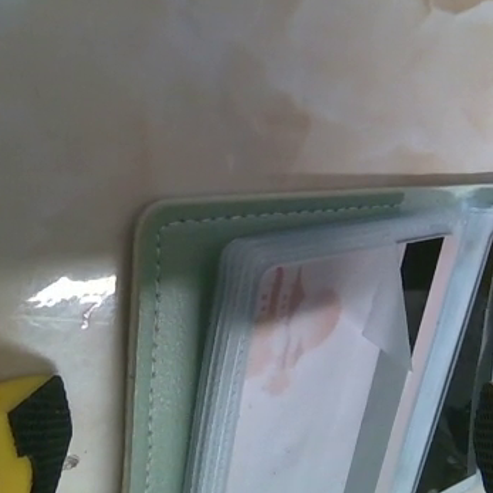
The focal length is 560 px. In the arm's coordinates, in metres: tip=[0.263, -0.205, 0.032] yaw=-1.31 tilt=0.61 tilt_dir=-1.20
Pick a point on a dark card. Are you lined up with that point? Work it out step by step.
Dark card: pixel (448, 418)
Spot straight below the gripper: (224, 356)
Error right in the picture ≈ 0.066 m
Error up in the picture ≈ -0.047 m
Picture right, in the arm's axes = (cos(yaw), sin(yaw)) = (cos(-1.31), sin(-1.31)) = (0.258, -0.966)
Picture up, in the arm's axes = (-sin(yaw), cos(yaw)) = (0.966, 0.258)
Move = error right × picture right + error up × picture up = 0.066 × (0.258, -0.966) + (-0.047) × (0.966, 0.258) = (-0.028, -0.076) m
Goal = tip + move = (0.263, -0.205) + (-0.028, -0.076) = (0.235, -0.281) m
Length of the move = √((-0.028)² + (-0.076)²) = 0.081 m
Lined up (within 0.02 m)? 0.081 ≥ 0.02, so no
